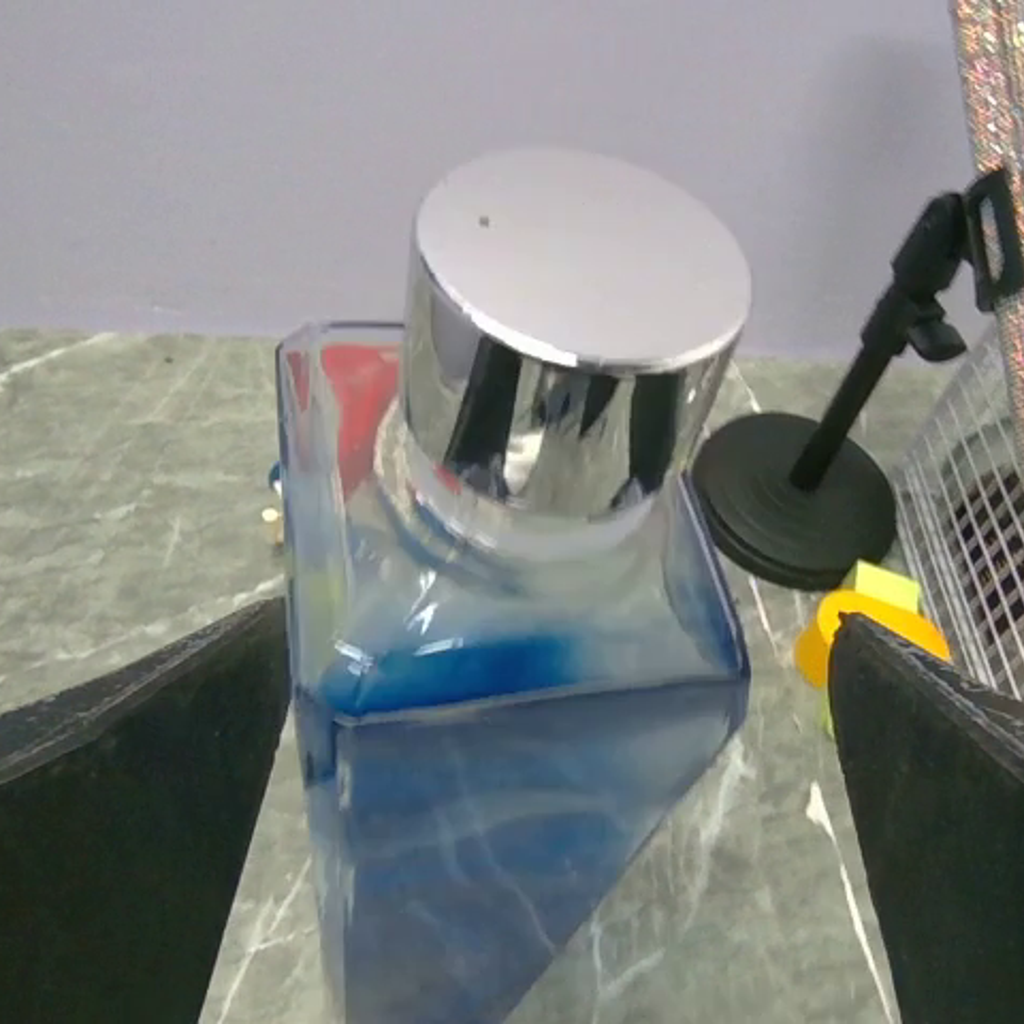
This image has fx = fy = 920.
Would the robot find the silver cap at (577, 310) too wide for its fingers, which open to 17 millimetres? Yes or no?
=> Yes
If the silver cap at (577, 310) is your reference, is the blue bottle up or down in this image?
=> Down
